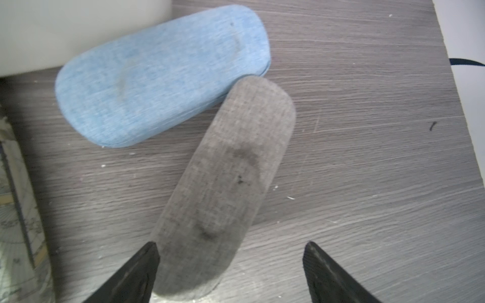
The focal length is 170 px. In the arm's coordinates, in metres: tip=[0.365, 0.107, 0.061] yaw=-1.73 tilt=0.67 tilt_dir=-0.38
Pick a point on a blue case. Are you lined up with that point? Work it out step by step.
Blue case: pixel (132, 87)
Spot straight below the gripper: (233, 243)
Offset right in the image ≈ -0.067 m
Offset up in the image ≈ 0.089 m
Image right, in the arm's axes = (cos(yaw), sin(yaw)) = (cos(-1.73), sin(-1.73)) = (-0.159, -0.987)
Image up, in the arm's axes = (-sin(yaw), cos(yaw)) = (0.987, -0.159)
Move = offset right * image right + offset up * image up = -0.067 * (-0.159, -0.987) + 0.089 * (0.987, -0.159) = (0.098, 0.052) m
Goal = tip + move = (0.365, 0.107) + (0.098, 0.052) = (0.463, 0.159) m
Length of the move = sqrt(0.098^2 + 0.052^2) = 0.111 m
Lined up (within 0.02 m)? 0.111 >= 0.02, so no
